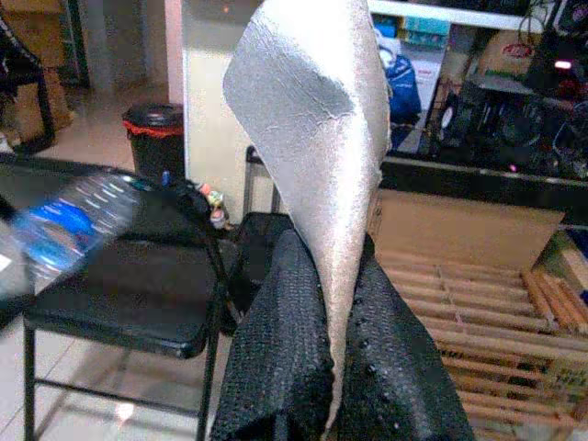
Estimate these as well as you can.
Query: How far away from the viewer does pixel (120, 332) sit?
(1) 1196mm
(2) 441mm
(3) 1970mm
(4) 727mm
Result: (4) 727mm
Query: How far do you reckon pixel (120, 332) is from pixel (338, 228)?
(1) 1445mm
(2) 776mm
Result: (2) 776mm
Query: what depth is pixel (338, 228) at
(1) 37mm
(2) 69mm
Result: (2) 69mm
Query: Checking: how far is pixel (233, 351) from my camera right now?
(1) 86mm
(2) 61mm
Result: (2) 61mm
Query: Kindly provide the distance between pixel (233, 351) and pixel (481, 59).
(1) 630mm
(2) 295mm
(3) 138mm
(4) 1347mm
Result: (4) 1347mm
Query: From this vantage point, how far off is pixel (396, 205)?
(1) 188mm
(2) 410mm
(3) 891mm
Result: (3) 891mm
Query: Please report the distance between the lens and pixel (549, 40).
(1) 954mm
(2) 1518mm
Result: (1) 954mm
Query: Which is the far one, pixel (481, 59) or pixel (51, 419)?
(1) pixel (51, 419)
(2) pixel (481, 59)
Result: (2) pixel (481, 59)
